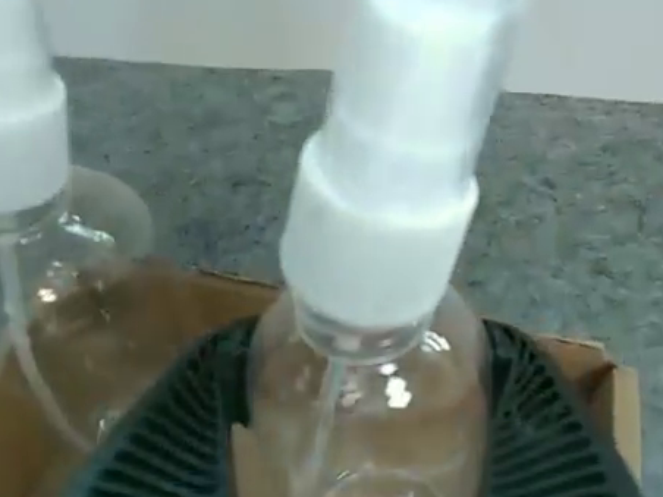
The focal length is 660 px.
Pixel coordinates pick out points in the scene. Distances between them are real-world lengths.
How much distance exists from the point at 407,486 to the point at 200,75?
23.8 centimetres

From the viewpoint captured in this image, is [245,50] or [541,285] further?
[245,50]

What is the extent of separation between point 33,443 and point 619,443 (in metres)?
0.150

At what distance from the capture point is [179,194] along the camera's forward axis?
0.856 ft

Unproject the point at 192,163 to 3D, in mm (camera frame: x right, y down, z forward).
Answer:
(-56, -34, 271)

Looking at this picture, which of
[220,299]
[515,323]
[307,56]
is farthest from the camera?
[307,56]

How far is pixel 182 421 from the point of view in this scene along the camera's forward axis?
0.321 feet

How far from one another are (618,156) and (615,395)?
13.2 centimetres

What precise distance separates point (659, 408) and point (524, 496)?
131 millimetres

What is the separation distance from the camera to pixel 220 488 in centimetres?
9.0

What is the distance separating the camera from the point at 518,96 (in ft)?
0.926

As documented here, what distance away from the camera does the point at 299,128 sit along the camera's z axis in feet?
0.912

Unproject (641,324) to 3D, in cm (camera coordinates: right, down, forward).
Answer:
(10.1, 2.5, 21.0)

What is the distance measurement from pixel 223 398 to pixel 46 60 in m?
0.058

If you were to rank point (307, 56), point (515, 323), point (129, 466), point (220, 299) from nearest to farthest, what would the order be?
point (129, 466)
point (220, 299)
point (515, 323)
point (307, 56)

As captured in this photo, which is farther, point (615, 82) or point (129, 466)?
point (615, 82)

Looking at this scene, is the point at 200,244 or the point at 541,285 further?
the point at 200,244

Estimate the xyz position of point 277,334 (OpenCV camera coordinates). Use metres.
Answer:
(-0.008, 0.014, 0.108)

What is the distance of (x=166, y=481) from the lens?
8.9 cm

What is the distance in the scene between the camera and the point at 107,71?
0.311 meters

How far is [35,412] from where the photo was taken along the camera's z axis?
18.7 centimetres

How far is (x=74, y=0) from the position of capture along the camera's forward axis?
0.292 m

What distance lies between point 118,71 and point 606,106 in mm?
220
